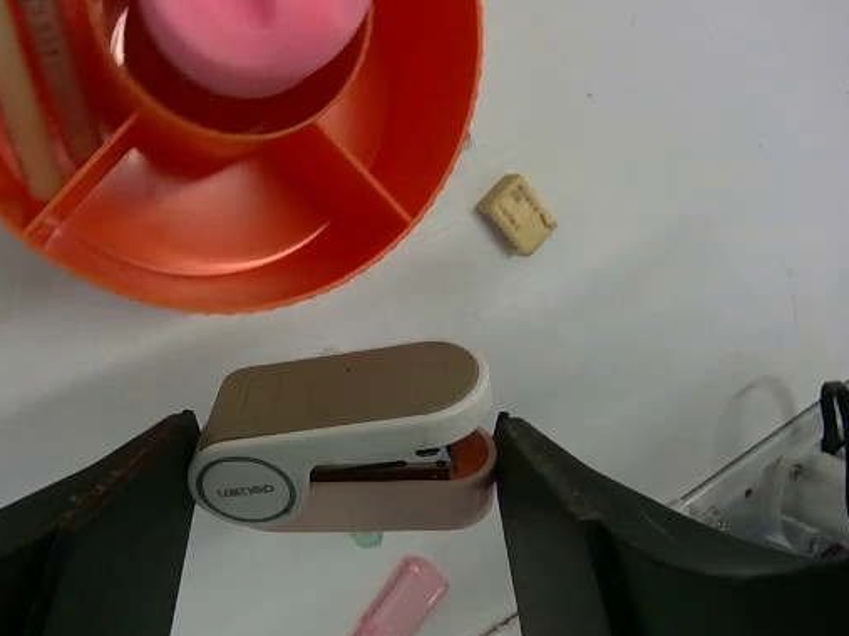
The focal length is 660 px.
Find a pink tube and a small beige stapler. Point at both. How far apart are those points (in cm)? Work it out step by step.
Pink tube: pixel (253, 14), depth: about 11.1 cm
Small beige stapler: pixel (337, 390), depth: about 13.3 cm
Offset across the image: about 6.7 cm
Depth offset = 13.3 - 11.1 = 2.2 cm
Distance = sqrt(offset across the image^2 + depth offset^2) = sqrt(6.7^2 + 2.2^2) = 7.1 cm
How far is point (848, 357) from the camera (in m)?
0.414
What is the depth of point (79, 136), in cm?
19.6
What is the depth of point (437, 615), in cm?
33.9
